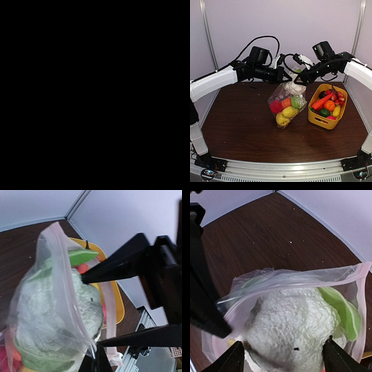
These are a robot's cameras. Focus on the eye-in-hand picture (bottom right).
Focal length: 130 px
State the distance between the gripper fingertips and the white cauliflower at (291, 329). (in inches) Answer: Around 0.7 in, I'd say.
